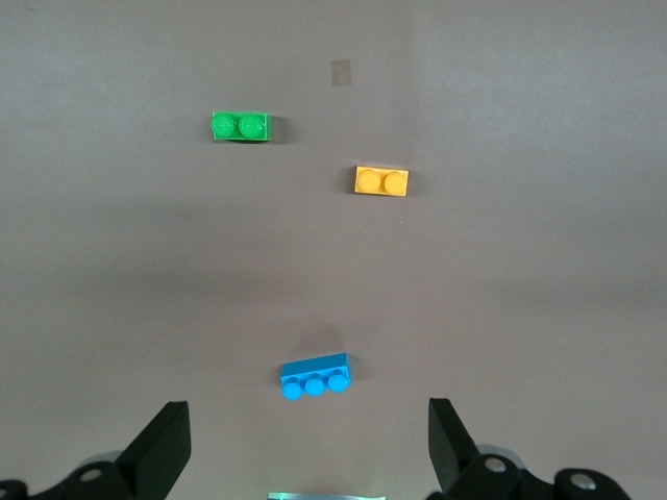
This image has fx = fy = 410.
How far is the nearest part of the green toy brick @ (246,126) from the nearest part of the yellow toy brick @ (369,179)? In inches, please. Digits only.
4.3
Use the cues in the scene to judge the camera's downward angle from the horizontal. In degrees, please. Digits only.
76
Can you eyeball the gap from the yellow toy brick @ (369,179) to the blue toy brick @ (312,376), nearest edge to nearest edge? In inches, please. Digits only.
9.1
